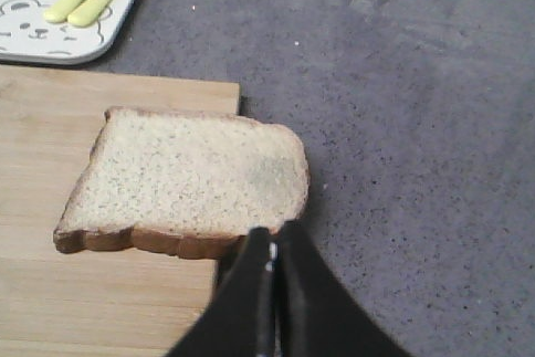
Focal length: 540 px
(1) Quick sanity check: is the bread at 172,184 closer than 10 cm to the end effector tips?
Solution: no
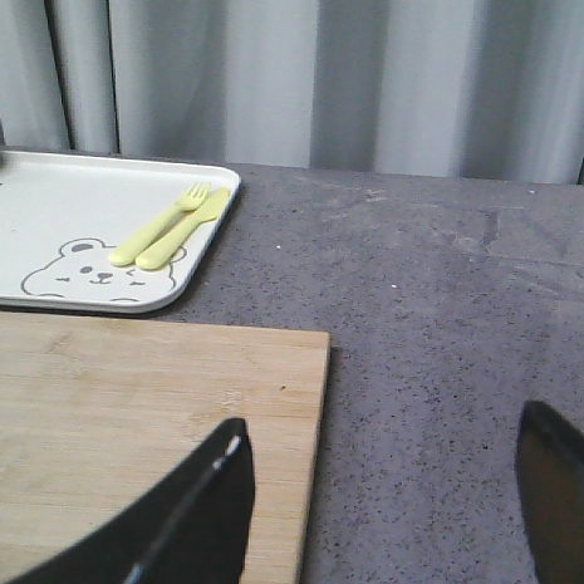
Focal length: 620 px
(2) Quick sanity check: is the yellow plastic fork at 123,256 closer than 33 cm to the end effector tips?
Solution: no
